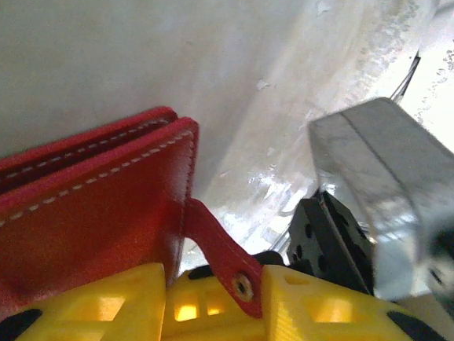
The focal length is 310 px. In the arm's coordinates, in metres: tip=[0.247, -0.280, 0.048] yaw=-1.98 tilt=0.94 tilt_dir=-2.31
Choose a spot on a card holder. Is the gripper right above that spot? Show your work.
Card holder: pixel (75, 219)
Spot straight below the gripper: (156, 238)
Error right in the picture ~ -0.021 m
Error up in the picture ~ 0.031 m
Picture right, in the arm's axes = (cos(yaw), sin(yaw)) = (cos(-1.98), sin(-1.98)) = (-0.398, -0.917)
Picture up, in the arm's axes = (-sin(yaw), cos(yaw)) = (0.917, -0.398)
Move = error right * picture right + error up * picture up = -0.021 * (-0.398, -0.917) + 0.031 * (0.917, -0.398) = (0.037, 0.007) m
Goal = tip + move = (0.247, -0.280) + (0.037, 0.007) = (0.284, -0.273) m
Distance to move = sqrt(0.037**2 + 0.007**2) = 0.038 m
Lined up (within 0.02 m)? 0.038 >= 0.02, so no
